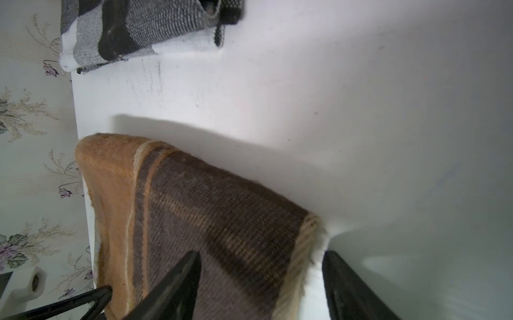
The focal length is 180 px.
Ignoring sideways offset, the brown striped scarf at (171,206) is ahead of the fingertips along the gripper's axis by 3.0 cm.
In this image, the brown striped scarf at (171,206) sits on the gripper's left.
